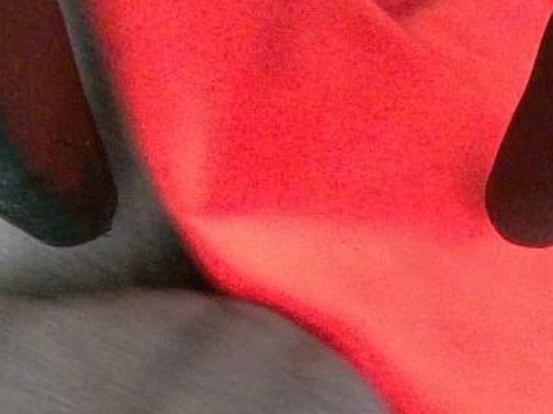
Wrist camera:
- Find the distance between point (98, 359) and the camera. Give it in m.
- roughly 0.080 meters
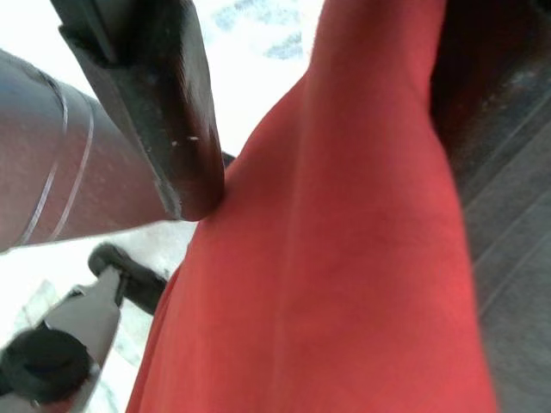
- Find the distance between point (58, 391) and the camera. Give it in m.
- roughly 0.328 meters
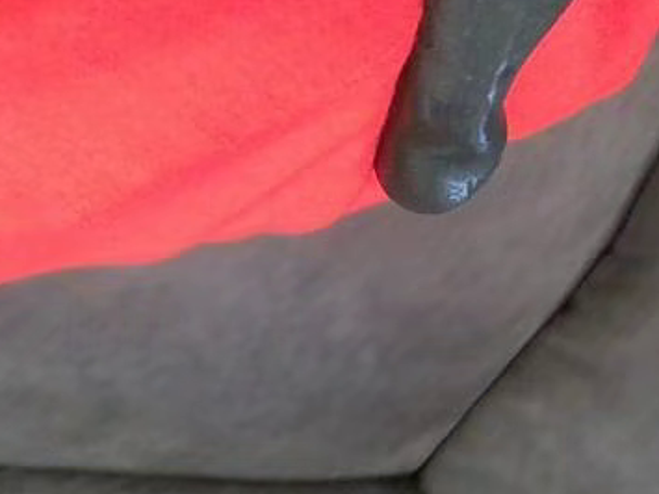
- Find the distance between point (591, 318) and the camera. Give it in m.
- roughly 0.536 meters
